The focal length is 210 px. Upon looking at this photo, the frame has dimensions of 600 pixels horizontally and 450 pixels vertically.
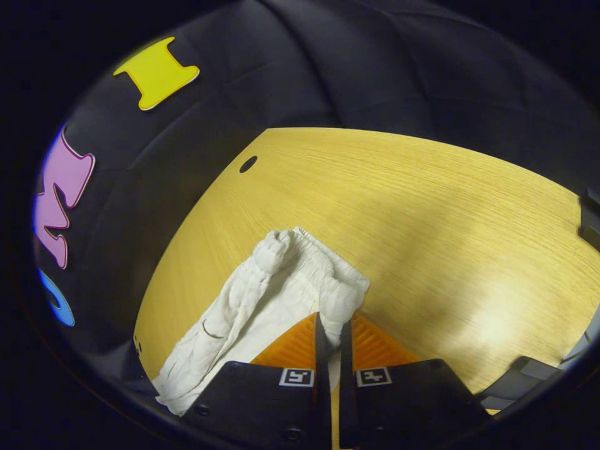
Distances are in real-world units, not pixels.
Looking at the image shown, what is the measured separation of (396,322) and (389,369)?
0.071m

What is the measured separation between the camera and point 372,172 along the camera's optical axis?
21.7 cm

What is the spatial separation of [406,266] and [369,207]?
8.0 centimetres

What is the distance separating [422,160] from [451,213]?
0.286ft

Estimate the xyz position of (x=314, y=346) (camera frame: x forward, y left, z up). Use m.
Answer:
(0.089, -0.005, -0.074)

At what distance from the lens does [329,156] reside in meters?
0.285

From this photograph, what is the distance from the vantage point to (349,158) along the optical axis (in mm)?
255

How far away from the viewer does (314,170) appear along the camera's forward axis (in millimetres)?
282

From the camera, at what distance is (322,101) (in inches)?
19.93

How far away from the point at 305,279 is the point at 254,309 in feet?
0.173

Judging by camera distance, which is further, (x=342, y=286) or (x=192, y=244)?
(x=192, y=244)

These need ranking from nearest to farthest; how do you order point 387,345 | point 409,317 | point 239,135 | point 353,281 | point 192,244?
point 387,345 → point 409,317 → point 353,281 → point 192,244 → point 239,135

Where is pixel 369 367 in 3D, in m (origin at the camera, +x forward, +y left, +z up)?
(0.064, -0.027, -0.072)

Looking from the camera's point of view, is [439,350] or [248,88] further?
[248,88]

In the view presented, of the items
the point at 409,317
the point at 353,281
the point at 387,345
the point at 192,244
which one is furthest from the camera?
the point at 192,244

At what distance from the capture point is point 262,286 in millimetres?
151

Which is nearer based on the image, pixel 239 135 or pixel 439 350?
pixel 439 350

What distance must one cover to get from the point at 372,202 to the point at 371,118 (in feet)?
1.480

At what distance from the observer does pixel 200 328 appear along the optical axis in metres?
0.141

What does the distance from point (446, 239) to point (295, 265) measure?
0.426 ft

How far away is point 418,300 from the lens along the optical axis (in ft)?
0.376

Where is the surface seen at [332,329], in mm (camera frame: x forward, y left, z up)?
(111, -18, -76)

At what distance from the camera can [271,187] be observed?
1.054ft
